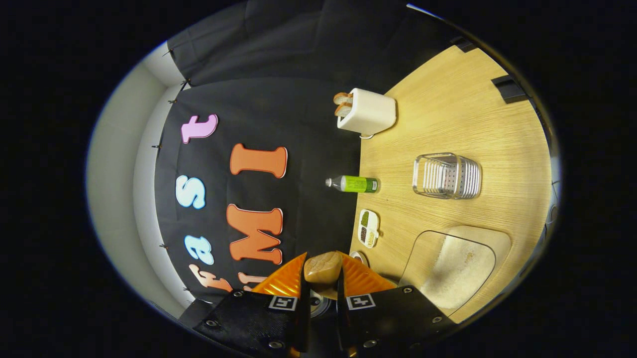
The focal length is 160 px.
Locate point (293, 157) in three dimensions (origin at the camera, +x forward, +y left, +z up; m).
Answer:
(0.778, 0.130, 0.140)

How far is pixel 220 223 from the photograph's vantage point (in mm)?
713

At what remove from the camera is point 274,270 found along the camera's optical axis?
0.77 meters

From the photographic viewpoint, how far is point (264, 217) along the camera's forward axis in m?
0.75

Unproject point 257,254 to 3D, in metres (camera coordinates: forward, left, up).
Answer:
(0.741, 0.341, -0.448)

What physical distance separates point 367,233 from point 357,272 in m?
0.58

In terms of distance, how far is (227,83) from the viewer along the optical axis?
2.264 feet

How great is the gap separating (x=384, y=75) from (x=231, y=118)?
2.861 ft

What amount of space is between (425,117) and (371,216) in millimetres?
454

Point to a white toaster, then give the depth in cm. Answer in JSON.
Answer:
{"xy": [368, 117], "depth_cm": 43.2}

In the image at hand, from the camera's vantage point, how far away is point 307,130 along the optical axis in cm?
78.5

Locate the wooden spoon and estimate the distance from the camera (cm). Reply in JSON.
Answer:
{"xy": [322, 271], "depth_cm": 8.2}

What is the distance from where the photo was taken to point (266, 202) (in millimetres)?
759

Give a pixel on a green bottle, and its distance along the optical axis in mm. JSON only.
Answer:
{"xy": [354, 184], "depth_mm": 548}

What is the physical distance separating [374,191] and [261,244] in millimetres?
641

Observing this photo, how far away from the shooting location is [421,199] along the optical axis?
1.146ft

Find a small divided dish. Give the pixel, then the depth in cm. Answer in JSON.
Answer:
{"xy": [368, 228], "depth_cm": 60.8}

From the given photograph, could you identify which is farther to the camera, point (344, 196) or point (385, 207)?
point (344, 196)

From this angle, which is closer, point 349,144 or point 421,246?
point 421,246

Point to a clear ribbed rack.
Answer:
(446, 175)

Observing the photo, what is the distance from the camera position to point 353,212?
0.83 meters

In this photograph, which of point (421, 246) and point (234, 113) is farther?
point (234, 113)
